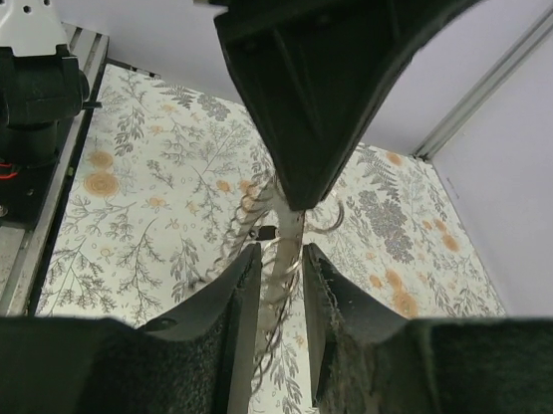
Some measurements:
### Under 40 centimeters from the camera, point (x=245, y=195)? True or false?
False

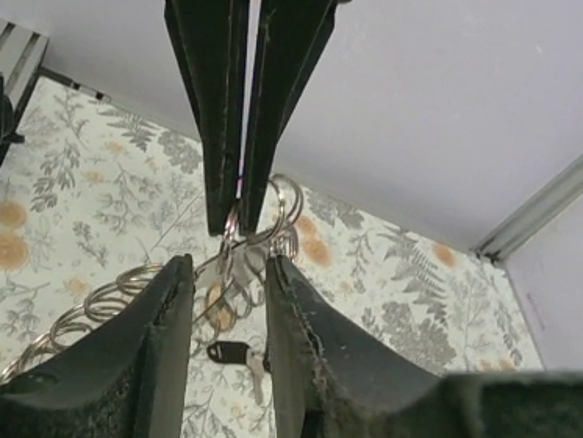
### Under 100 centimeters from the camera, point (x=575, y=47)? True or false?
True

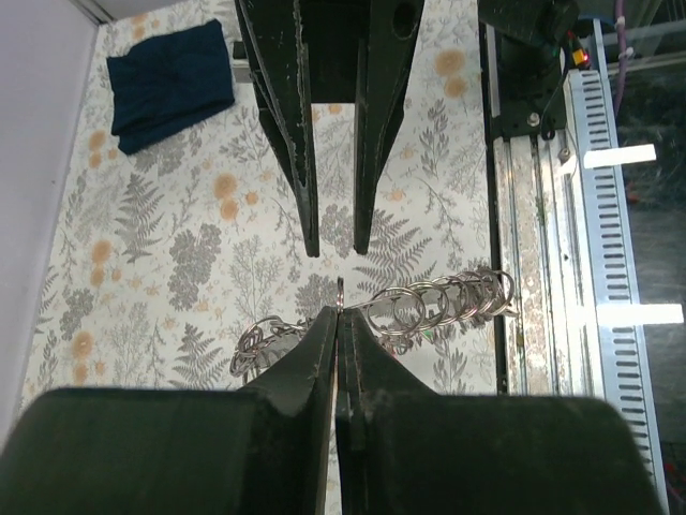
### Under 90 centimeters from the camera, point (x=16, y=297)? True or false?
True

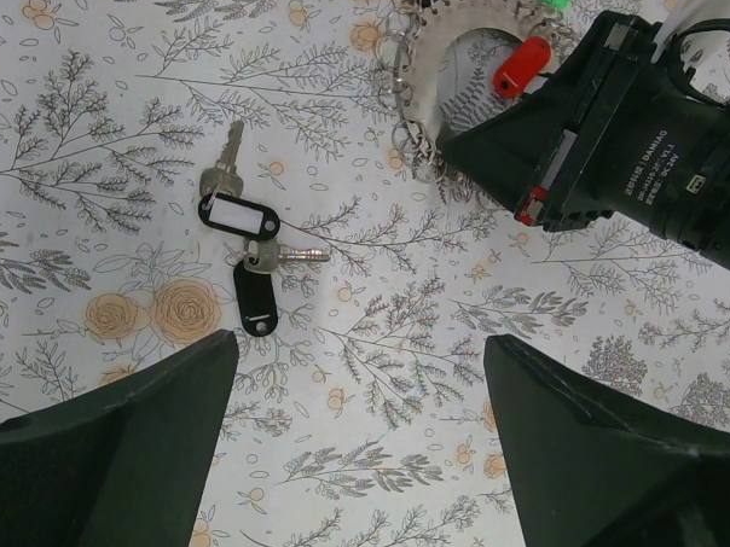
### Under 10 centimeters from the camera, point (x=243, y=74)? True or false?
False

